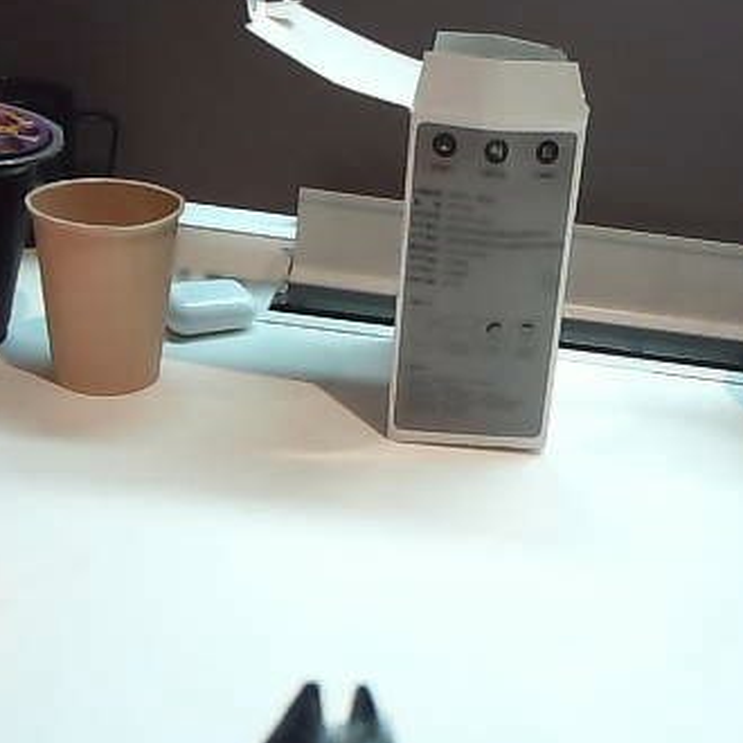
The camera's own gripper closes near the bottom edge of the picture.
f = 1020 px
how far left or right do the fingers have to go to be in line with the paper cup
Roughly is fine.
Answer: left 15 cm
How far across, left or right, is the opened box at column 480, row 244 from the jaws? Roughly is fine.
Answer: right 3 cm
Teleop check — nudging the hand 50 cm forward, would it still be short of the opened box? Reply YES or NO.
Answer: NO
Moving forward 70 cm along where it's aimed, does the hand stay short of the paper cup? Reply YES or NO.
Answer: NO
